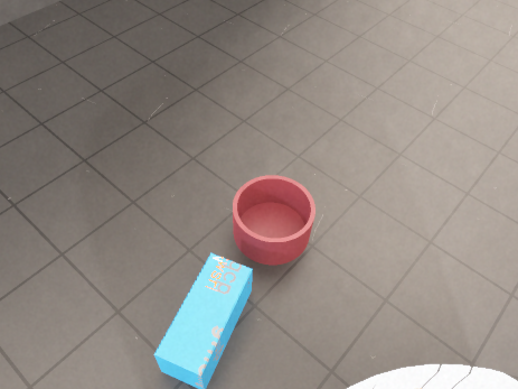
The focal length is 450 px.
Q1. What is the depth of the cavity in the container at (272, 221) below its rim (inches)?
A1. approx. 1.0 inches

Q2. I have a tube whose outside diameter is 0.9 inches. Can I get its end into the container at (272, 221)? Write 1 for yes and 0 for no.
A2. 1

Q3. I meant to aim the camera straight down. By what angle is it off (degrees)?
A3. approx. 38 deg

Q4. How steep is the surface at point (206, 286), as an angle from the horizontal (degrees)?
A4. approx. 0 deg

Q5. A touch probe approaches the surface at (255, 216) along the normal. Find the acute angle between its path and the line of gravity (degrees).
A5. approx. 0 deg

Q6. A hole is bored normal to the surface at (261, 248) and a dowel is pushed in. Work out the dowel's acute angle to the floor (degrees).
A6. approx. 1 deg

